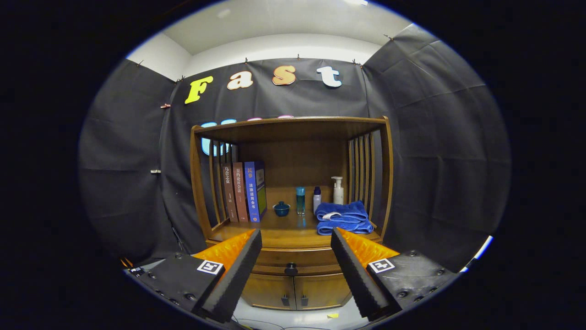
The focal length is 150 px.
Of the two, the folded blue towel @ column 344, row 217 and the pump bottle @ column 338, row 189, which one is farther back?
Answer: pump bottle
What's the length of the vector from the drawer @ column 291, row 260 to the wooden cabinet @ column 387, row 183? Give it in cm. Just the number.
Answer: 37.1
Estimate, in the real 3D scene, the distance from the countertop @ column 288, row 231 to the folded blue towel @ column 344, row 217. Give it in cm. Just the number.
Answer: 19.2
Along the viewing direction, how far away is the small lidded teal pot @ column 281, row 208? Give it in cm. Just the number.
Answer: 59.7
